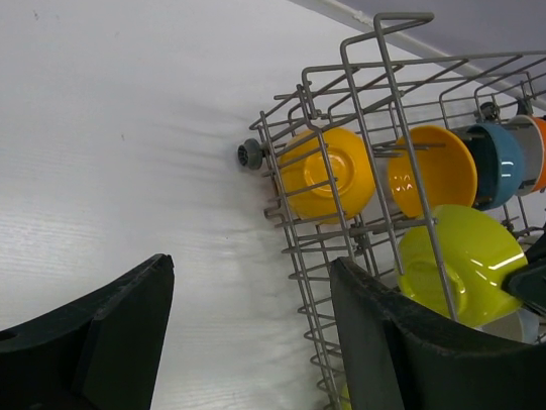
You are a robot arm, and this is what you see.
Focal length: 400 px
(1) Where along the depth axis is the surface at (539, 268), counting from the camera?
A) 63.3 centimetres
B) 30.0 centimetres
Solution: B) 30.0 centimetres
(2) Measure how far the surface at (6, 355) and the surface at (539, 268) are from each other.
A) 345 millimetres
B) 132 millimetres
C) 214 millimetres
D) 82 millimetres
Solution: A) 345 millimetres
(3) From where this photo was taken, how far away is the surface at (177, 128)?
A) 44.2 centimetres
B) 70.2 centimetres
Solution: A) 44.2 centimetres
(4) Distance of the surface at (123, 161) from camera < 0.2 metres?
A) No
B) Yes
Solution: A) No
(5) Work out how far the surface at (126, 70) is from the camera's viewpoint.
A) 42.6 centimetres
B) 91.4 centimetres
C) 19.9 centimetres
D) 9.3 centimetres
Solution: A) 42.6 centimetres
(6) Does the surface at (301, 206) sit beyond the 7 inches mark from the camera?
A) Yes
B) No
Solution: A) Yes
